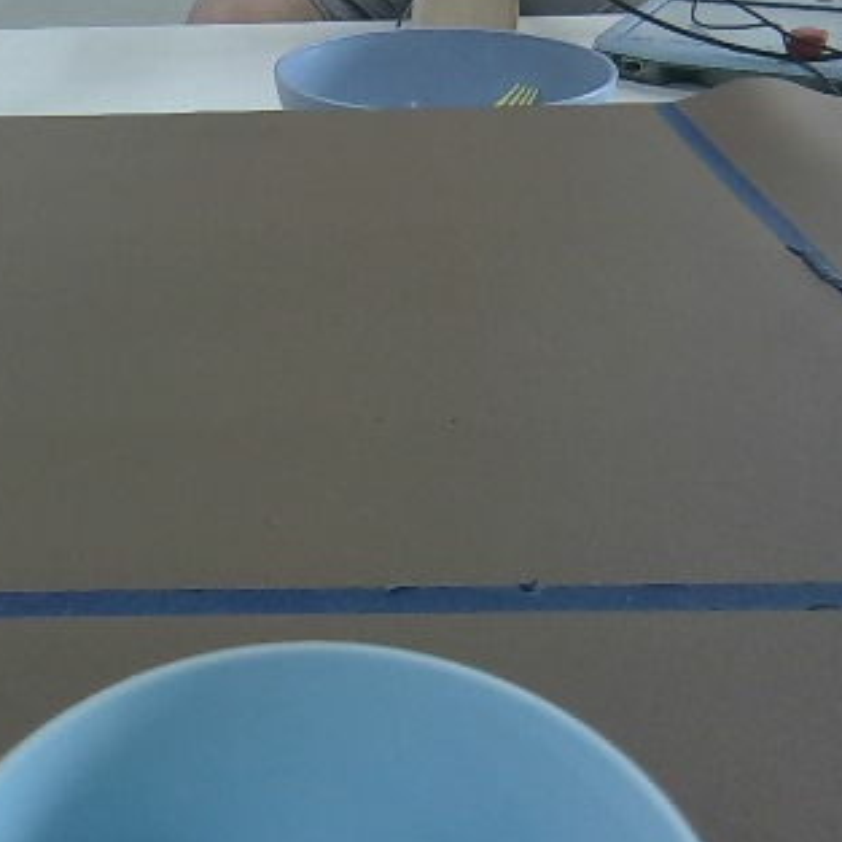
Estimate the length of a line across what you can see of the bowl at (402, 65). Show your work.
Real size ≈ 19.7 cm
Edge pixels: (275, 71), (611, 63)
Size in pixels = √((611 - 275)² + (71 - 63)²) = 336 px
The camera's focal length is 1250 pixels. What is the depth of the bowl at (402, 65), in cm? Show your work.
Distance = focal length × real size / size in pixels = 1250 × 19.7 / 336 = 73.3 cm
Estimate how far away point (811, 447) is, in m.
0.346
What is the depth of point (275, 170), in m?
0.559
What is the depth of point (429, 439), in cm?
35.4
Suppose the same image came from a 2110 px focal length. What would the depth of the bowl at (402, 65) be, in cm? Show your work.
Distance = focal length × real size / size in pixels = 2110 × 19.7 / 336 = 123.7 cm
